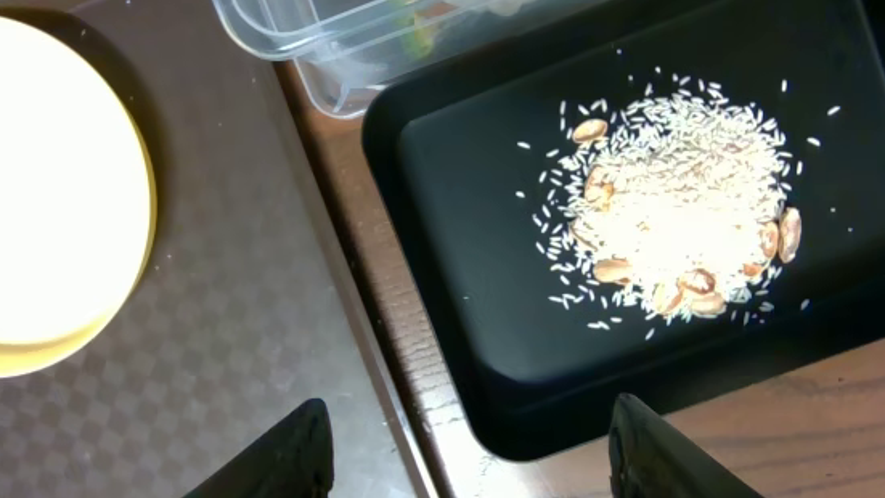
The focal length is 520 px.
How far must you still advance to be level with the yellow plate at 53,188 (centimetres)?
Roughly 19.6 cm
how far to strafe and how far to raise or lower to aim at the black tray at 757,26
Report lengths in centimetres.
Right by 15.1 cm / up by 6.6 cm
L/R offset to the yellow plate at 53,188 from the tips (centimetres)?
Left by 22.3 cm
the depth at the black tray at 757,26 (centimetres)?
Roughly 26.5 cm
